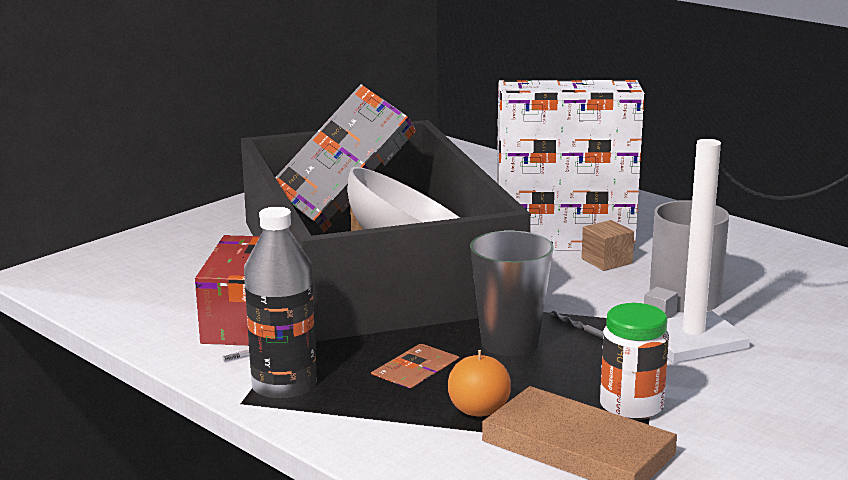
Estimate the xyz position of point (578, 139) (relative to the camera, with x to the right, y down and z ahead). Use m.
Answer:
(0.191, -0.124, 1.588)

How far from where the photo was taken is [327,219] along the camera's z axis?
161.5 centimetres

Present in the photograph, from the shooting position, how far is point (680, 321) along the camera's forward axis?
1.415 meters

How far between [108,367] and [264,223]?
0.954 ft

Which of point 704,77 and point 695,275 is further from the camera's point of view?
point 704,77

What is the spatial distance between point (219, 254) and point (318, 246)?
0.134 metres

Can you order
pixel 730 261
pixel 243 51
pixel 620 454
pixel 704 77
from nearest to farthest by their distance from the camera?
pixel 620 454 → pixel 730 261 → pixel 243 51 → pixel 704 77

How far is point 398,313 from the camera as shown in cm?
142.8

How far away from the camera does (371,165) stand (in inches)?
63.79

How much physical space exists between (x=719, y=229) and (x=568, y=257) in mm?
238

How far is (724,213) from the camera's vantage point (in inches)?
58.04

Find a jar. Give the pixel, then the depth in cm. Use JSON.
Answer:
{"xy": [634, 361], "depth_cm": 121.6}

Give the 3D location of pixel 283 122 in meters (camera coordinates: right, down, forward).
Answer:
(-0.205, -0.172, 1.876)

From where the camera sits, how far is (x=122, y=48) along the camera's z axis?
5.393 feet

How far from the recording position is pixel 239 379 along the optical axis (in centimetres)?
133.1

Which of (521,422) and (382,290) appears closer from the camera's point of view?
(521,422)

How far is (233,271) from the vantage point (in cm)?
139.1

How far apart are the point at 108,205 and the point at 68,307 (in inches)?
9.05
